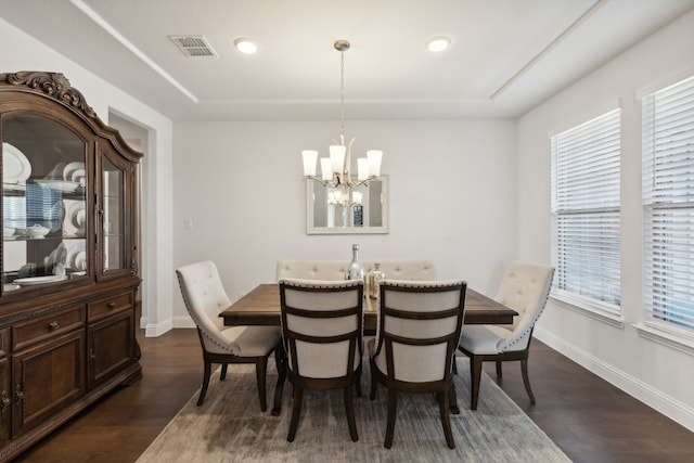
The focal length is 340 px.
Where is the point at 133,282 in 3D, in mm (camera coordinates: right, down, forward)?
(-1695, 405, 2684)

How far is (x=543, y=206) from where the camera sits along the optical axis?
3.63 metres

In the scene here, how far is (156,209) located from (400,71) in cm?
299

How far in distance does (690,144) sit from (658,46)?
0.72m

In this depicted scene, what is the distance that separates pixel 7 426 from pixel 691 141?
418 cm

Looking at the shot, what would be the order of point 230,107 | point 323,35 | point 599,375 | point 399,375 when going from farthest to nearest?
point 230,107, point 599,375, point 323,35, point 399,375

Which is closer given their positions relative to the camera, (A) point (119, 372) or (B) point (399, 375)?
(B) point (399, 375)

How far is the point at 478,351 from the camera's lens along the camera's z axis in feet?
7.25

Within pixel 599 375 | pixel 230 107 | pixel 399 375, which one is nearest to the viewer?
pixel 399 375

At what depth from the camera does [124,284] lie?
2.57 meters

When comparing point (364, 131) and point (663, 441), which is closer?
point (663, 441)

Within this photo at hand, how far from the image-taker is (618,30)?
2.24 meters

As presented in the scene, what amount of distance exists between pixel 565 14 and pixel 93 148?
125 inches

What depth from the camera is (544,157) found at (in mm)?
3602

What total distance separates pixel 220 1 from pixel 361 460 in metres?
2.69

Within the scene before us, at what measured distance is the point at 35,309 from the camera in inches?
71.8

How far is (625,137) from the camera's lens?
8.37 feet

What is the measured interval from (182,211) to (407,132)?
2.90 metres

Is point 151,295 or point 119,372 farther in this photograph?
point 151,295

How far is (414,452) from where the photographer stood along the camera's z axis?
1855 mm

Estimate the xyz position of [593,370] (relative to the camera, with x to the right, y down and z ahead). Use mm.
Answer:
(2078, 1169, 2842)

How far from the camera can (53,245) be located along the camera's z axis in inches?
82.0

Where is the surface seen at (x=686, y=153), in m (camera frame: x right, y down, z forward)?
(2.16, -0.49, 2.14)
